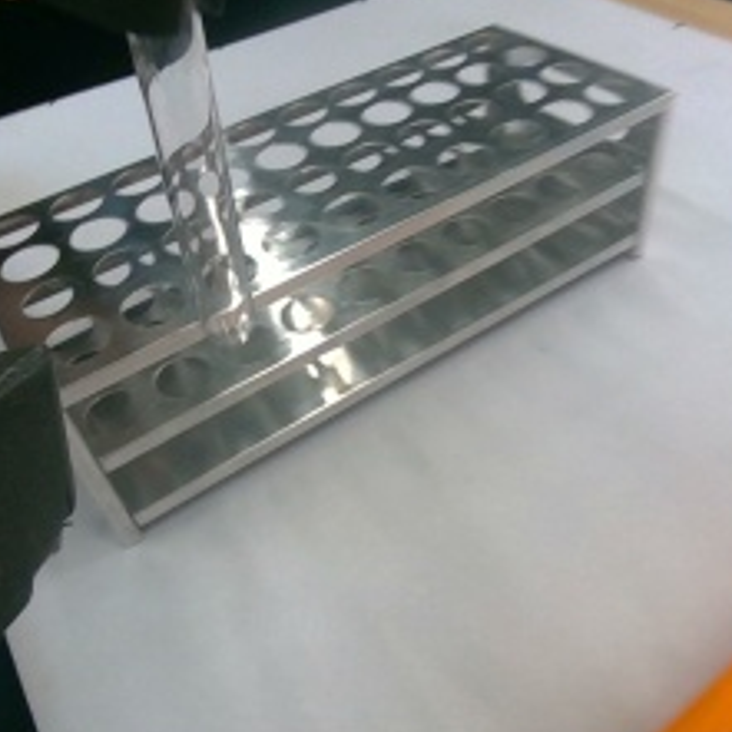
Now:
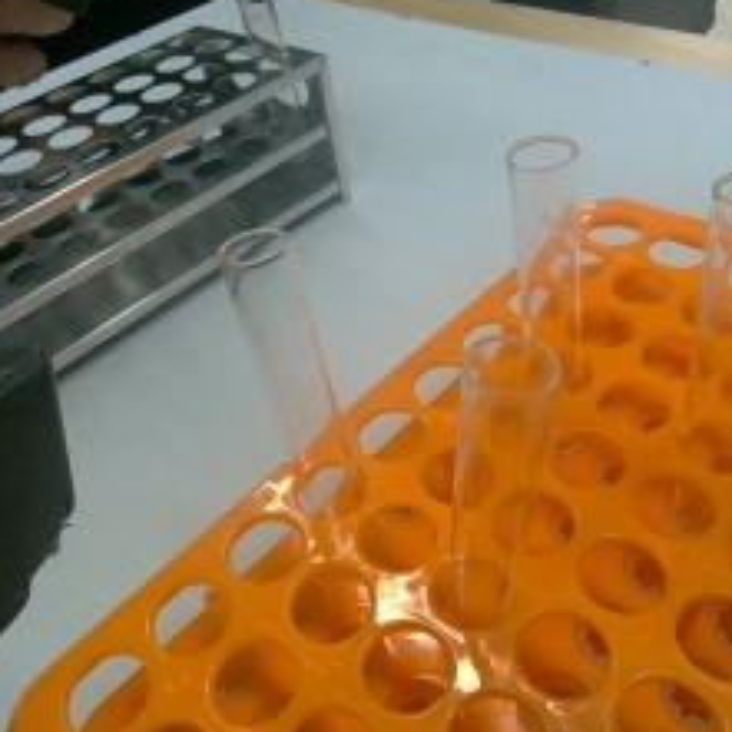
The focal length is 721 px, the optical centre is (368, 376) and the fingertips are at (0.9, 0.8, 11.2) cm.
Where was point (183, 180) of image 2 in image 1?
[485, 222]
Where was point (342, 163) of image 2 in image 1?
[647, 217]
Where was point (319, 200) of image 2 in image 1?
[611, 254]
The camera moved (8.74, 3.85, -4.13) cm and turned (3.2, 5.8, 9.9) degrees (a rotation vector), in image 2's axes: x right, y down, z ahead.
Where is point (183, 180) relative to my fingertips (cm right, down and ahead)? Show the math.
Match in image 1: (485, 222)
Lens distortion: small
Without the rotation = (485, 222) rotated by (-3.2, -5.8, -9.9) degrees = (386, 254)
Parallax in x = 386 − 183 = 203 px
Pixels from centre = 386 − 368 = 18 px
Depth = (focal length × move right − pixels from centre × move ahead) ÷ parallax = (721 × 8.74 − 18 × (-4.13)) ÷ 203 = (6301.54 − (-74.34)) ÷ 203 = 6375.88 ÷ 203 = 31.4 cm
Right of the camera = (x − centre x) × depth ÷ focal length = (183 − 368) × 31.4 ÷ 721 = -8.1 cm
Down from the camera = (y − centre y) × depth ÷ focal length = (180 − 376) × 31.4 ÷ 721 = -8.5 cm
From the fingertips = (right, down, depth) − fingertips = (-8.1, -8.5, 31.4) − (0.9, 0.8, 11.2) = (-9.0, -9.3, 20.2) cm
Would the fingertips close on that exact spot? no
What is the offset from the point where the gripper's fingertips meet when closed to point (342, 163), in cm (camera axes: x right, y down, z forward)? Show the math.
Match in image 1: (647, 217)
Lens distortion: small
Without the rotation = (647, 217) rotated by (-3.2, -5.8, -9.9) degrees = (537, 225)
Parallax in x = 537 − 342 = 195 px
Pixels from centre = 537 − 368 = 169 px
Depth = (focal length × move right − pixels from centre × move ahead) ÷ parallax = (721 × 8.74 − 169 × (-4.13)) ÷ 195 = (6301.54 − (-697.97)) ÷ 195 = 6999.51 ÷ 195 = 35.9 cm
Right of the camera = (x − centre x) × depth ÷ focal length = (342 − 368) × 35.9 ÷ 721 = -1.3 cm
Down from the camera = (y − centre y) × depth ÷ focal length = (163 − 376) × 35.9 ÷ 721 = -10.6 cm
From the fingertips = (right, down, depth) − fingertips = (-1.3, -10.6, 35.9) − (0.9, 0.8, 11.2) = (-2.2, -11.4, 24.7) cm
Would the fingertips close on that exact spot? no
